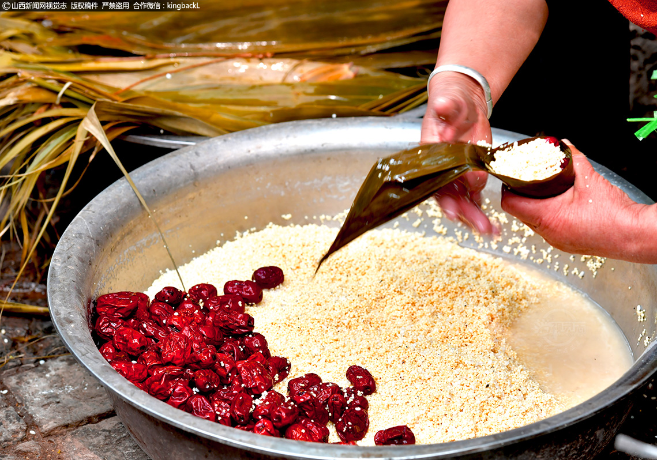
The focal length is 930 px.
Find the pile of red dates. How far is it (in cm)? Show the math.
Location: (227, 364)
Opposite edges: (96, 306), (414, 442)
Size in the image = sqrt((414 - 96)**2 + (442 - 306)**2) = 346 px
True size ~ 31.7 cm
Distance from the camera = focal length * true size / size in the image = 930 * 31.7 / 346 = 85.2 cm
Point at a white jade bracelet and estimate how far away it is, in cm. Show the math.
Location: (469, 74)
Opposite edges: (439, 66), (492, 98)
Size in the image = sqrt((492 - 439)**2 + (98 - 66)**2) = 62 px
True size ~ 6.1 cm
Distance from the camera = focal length * true size / size in the image = 930 * 6.1 / 62 = 91.5 cm
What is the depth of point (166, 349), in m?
0.861
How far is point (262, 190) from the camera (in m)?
1.073
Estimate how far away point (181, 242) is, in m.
1.032
